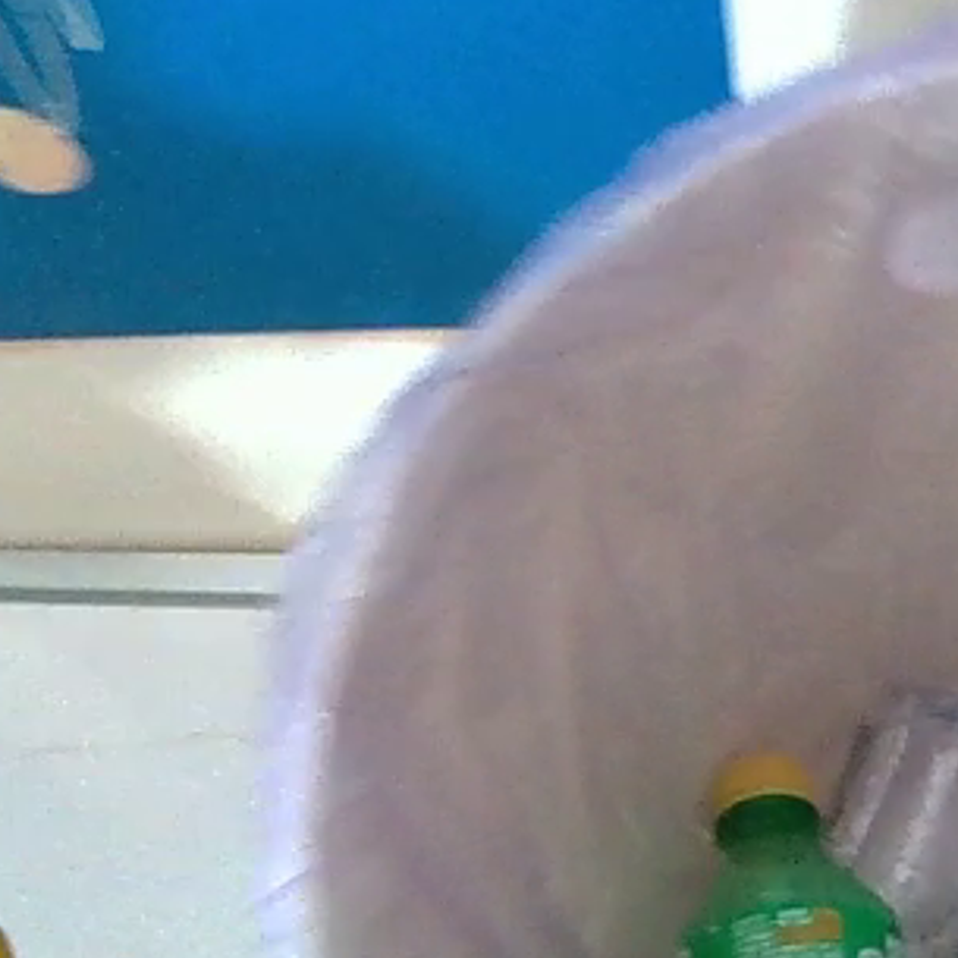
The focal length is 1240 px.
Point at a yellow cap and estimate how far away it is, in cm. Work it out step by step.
Location: (764, 783)
Edge pixels: (714, 789), (810, 773)
Size in the image = √((810 - 714)² + (789 - 773)²) = 97 px
Real size ≈ 3.0 cm
Depth = focal length · real size / size in the image = 1240 · 3.0 / 97 = 38.4 cm
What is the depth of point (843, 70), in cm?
22.1
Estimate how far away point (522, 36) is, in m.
0.333
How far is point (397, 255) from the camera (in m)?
0.411
